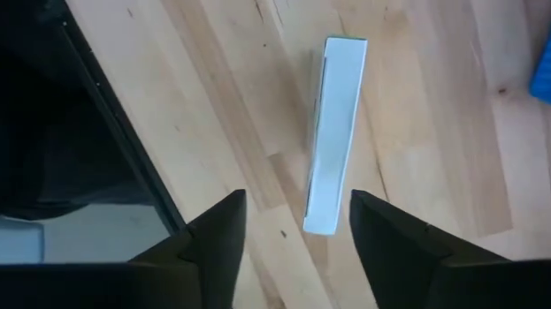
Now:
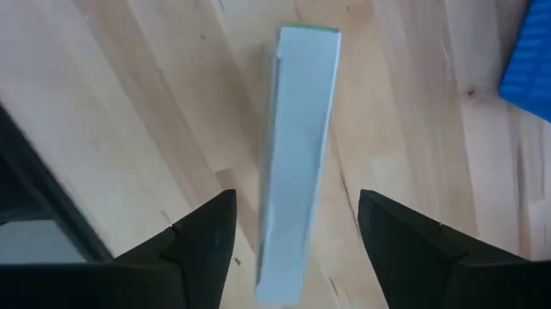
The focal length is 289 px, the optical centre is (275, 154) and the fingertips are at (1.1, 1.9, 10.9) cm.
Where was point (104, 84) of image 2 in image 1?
[188, 82]
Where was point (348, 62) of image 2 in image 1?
[385, 64]
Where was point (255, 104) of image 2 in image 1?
[304, 100]
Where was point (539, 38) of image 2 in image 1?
out of view
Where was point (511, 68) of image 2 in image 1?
[542, 68]
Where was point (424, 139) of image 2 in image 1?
[456, 132]
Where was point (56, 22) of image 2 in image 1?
[157, 35]
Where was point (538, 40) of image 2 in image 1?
out of view
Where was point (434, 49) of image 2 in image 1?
[464, 51]
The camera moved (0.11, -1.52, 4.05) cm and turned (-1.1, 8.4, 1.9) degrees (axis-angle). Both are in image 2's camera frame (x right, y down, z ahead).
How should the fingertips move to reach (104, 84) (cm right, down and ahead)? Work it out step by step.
Match in image 1: (188, 82)
Lens distortion: small
With the camera's turn undone = (188, 82) rotated by (1.1, -8.4, -1.9) degrees = (136, 76)
Parallax in x = 136 - 104 = 32 px
Pixels from centre = 136 - 275 = -139 px
Depth = (focal length * move right - pixels from centre * move ahead) / parallax = (289 * 0.11 - (-139) * 4.05) / 32 = (31.79 - (-562.95)) / 32 = 594.74 / 32 = 18.6 cm
Right of the camera = (x - centre x) * depth / focal length = (104 - 275) * 18.6 / 289 = -11.0 cm
Down from the camera = (y - centre y) * depth / focal length = (84 - 154) * 18.6 / 289 = -4.5 cm
Offset = (right, down, depth) - fingertips = (-11.0, -4.5, 18.6) - (1.1, 1.9, 10.9) = (-12.1, -6.4, 7.7) cm
Between the fingers? no
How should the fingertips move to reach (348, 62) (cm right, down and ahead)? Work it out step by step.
Match in image 1: (385, 64)
Lens distortion: small
With the camera's turn undone = (385, 64) rotated by (1.1, -8.4, -1.9) degrees = (336, 59)
Parallax in x = 336 - 348 = -12 px
Pixels from centre = 336 - 275 = 61 px
Depth = (focal length * move right - pixels from centre * move ahead) / parallax = (289 * 0.11 - 61 * 4.05) / (-12) = (31.79 - 247.05) / (-12) = -215.26 / (-12) = 17.9 cm
Right of the camera = (x - centre x) * depth / focal length = (348 - 275) * 17.9 / 289 = 4.5 cm
Down from the camera = (y - centre y) * depth / focal length = (62 - 154) * 17.9 / 289 = -5.7 cm
Offset = (right, down, depth) - fingertips = (4.5, -5.7, 17.9) - (1.1, 1.9, 10.9) = (3.4, -7.6, 7.0) cm
Between the fingers? no
